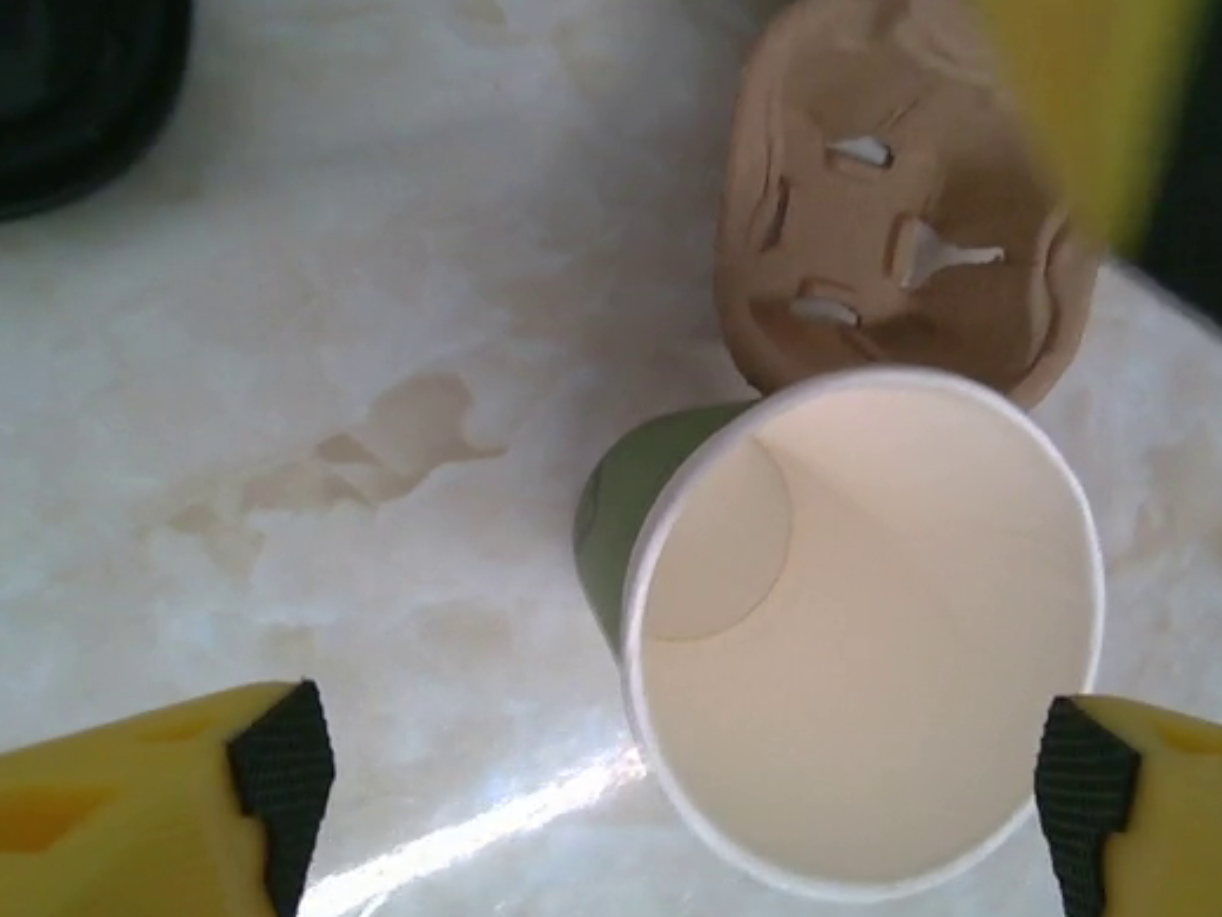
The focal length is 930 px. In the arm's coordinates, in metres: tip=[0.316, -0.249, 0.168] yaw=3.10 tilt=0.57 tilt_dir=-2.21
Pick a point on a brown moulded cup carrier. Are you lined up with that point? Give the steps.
Brown moulded cup carrier: pixel (905, 226)
Going straight down, the gripper lands at: (478, 534)
Error right in the image ≈ 0.122 m
Error up in the image ≈ 0.086 m
Image right, in the arm's axes = (cos(yaw), sin(yaw)) = (cos(3.10), sin(3.10)) = (-0.999, 0.042)
Image up, in the arm's axes = (-sin(yaw), cos(yaw)) = (-0.042, -0.999)
Move = error right × image right + error up × image up = 0.122 × (-0.999, 0.042) + 0.086 × (-0.042, -0.999) = (-0.125, -0.081) m
Target = tip + move = (0.316, -0.249) + (-0.125, -0.081) = (0.191, -0.330) m
Distance to move = √((-0.125)² + (-0.081)²) = 0.149 m
Lined up (within 0.02 m)? 0.149 ≥ 0.02, so no
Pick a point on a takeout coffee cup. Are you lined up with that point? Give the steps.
Takeout coffee cup: pixel (858, 626)
Going straight down, the gripper lands at: (478, 534)
Error right in the image ≈ 0.082 m
Error up in the image ≈ -0.019 m
Image right, in the arm's axes = (cos(yaw), sin(yaw)) = (cos(3.10), sin(3.10)) = (-0.999, 0.042)
Image up, in the arm's axes = (-sin(yaw), cos(yaw)) = (-0.042, -0.999)
Move = error right × image right + error up × image up = 0.082 × (-0.999, 0.042) + (-0.019) × (-0.042, -0.999) = (-0.081, 0.022) m
Target = tip + move = (0.316, -0.249) + (-0.081, 0.022) = (0.235, -0.227) m
Distance to move = √((-0.081)² + 0.022²) = 0.084 m
Lined up (within 0.02 m)? 0.084 ≥ 0.02, so no
